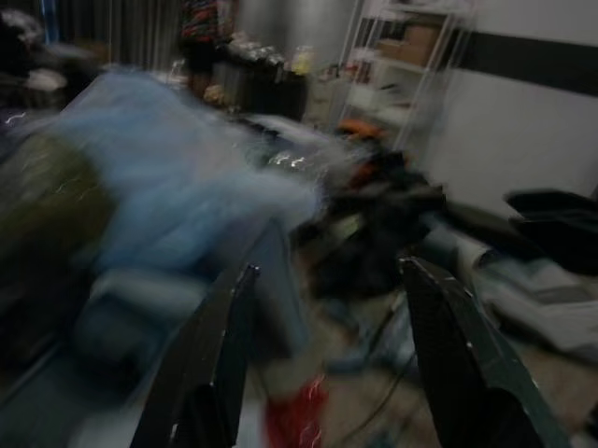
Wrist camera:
The range from the camera to point 214,360 is 7.0cm.
Point 363,370 lies at roughly 23.3cm from the camera.
Subtracting the depth of point 211,431 from that of point 337,349 gives 17.1cm.
